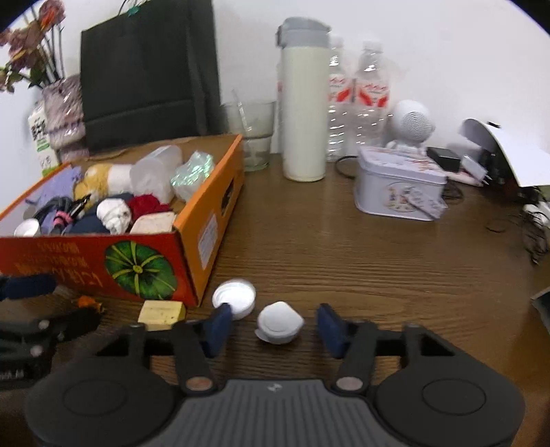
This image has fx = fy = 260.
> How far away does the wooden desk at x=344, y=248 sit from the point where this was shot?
It's about 0.234 m away.
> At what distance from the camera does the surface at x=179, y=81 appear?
The surface at x=179, y=81 sits about 0.296 m away.
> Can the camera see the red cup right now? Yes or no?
No
